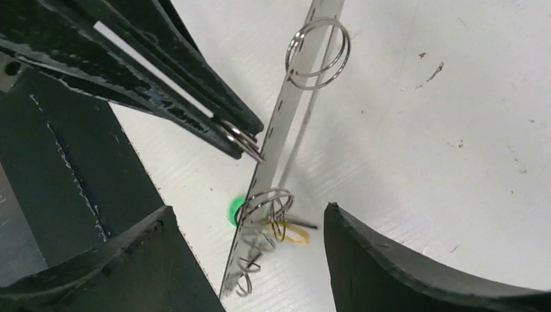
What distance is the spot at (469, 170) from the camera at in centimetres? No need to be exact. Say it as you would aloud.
Twenty-five centimetres
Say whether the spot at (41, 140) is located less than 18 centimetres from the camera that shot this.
No
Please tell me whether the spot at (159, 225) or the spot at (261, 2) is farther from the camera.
The spot at (261, 2)
